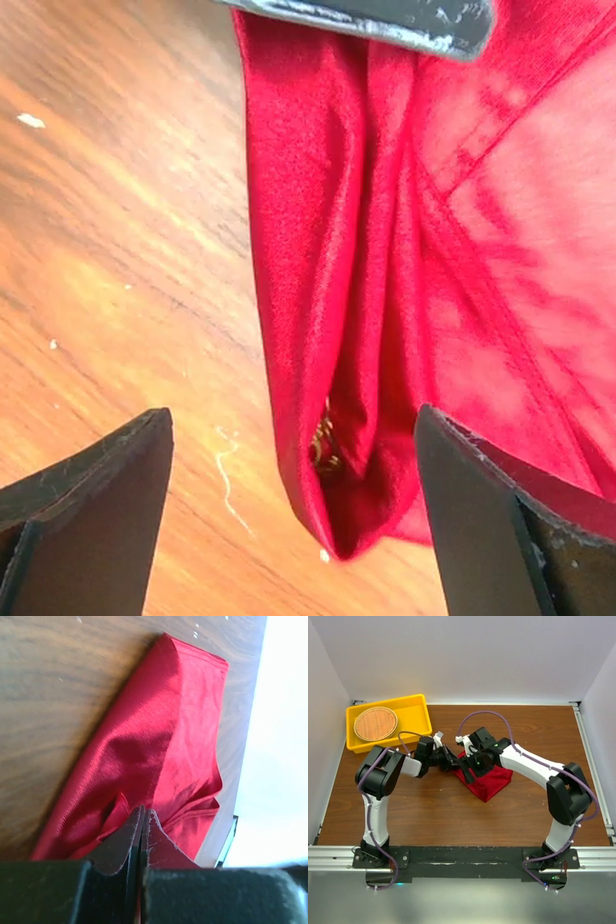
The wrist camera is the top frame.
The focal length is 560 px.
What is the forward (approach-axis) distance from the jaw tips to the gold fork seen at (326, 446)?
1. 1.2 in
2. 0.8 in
1
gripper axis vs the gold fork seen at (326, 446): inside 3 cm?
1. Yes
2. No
2
